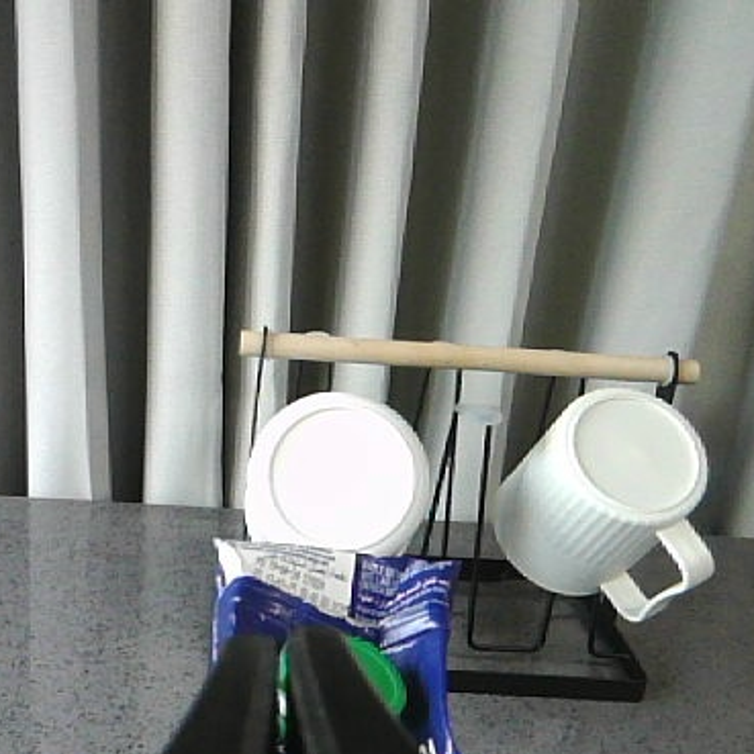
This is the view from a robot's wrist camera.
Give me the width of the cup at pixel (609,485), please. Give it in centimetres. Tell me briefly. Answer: Something like 9.7cm.
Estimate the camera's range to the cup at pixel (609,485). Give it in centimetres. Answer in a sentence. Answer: The cup at pixel (609,485) sits about 46.9cm away.
